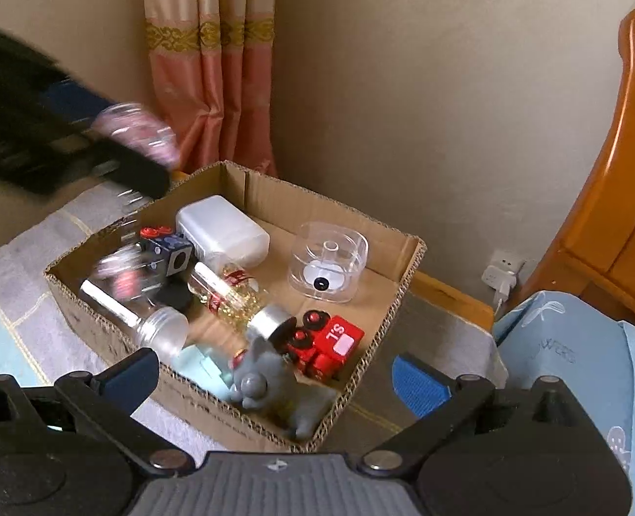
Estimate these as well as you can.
Q1. The grey toy seen at (265, 381) — depth? Answer in inches.
A1. 8.8 in

Q2. The red truck seen at (329, 342) — depth? Answer in inches.
A2. 11.0 in

Q3. The cardboard box seen at (407, 276) — depth? Answer in inches.
A3. 12.5 in

Q4. The spot at (341, 419) — depth? Answer in inches.
A4. 11.1 in

Q5. The spot at (101, 8) — depth? Answer in inches.
A5. 18.2 in

